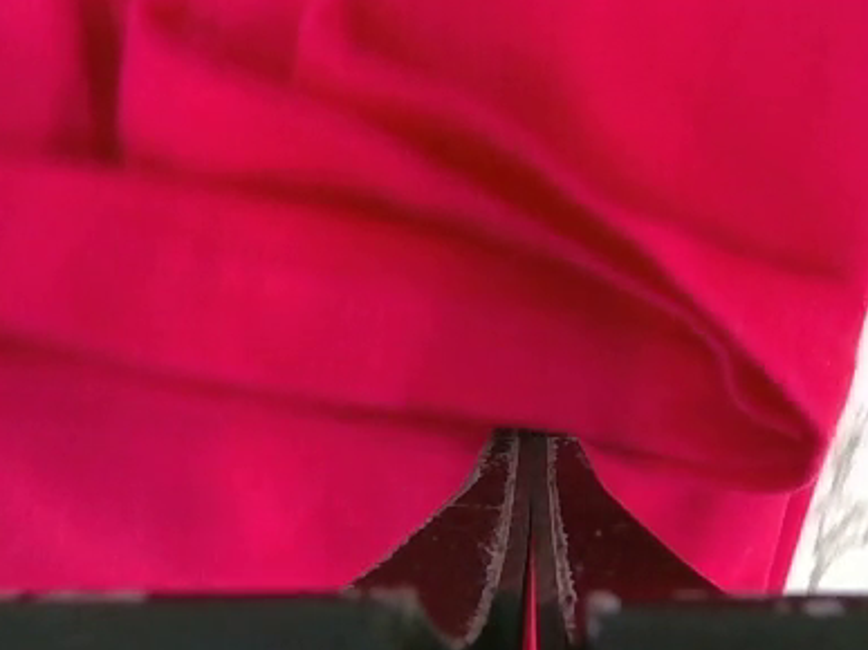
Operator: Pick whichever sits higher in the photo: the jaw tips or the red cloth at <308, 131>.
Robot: In the photo, the red cloth at <308, 131> appears higher than the jaw tips.
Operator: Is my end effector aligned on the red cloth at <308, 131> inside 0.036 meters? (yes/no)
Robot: no
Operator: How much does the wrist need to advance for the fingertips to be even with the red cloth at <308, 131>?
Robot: About 3.0 centimeters along the axis.
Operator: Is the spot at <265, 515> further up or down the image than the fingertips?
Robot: The spot at <265, 515> is further down in the image.
